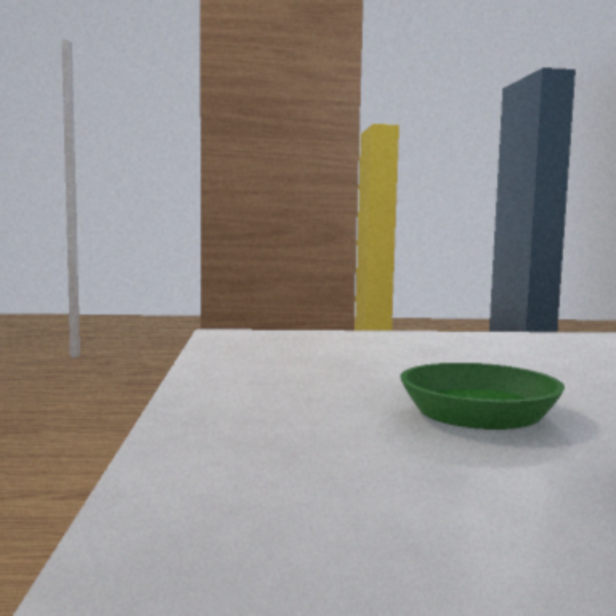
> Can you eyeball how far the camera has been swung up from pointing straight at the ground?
82 deg
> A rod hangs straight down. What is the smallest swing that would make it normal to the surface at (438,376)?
59 deg
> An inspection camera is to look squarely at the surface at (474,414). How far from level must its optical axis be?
33 deg
